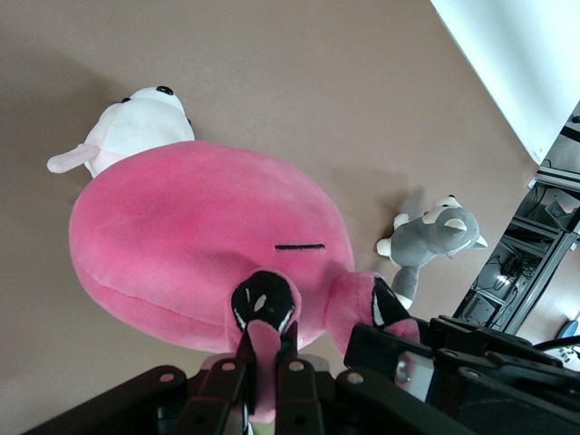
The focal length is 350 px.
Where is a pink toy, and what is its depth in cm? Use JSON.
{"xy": [202, 240], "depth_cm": 17.4}
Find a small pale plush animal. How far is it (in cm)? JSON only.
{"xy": [149, 120], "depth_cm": 32.5}
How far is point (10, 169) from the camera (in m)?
0.41
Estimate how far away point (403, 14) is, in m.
0.61
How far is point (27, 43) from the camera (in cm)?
37.6
